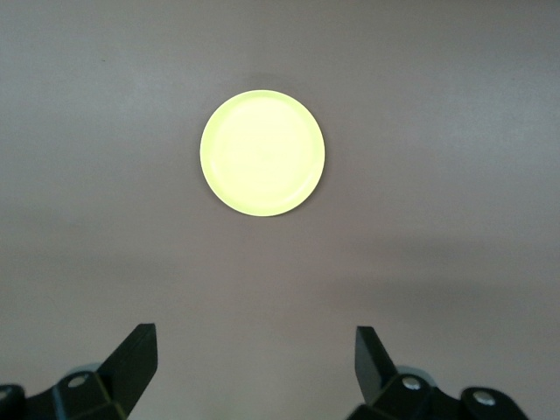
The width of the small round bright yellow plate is 18.8cm.
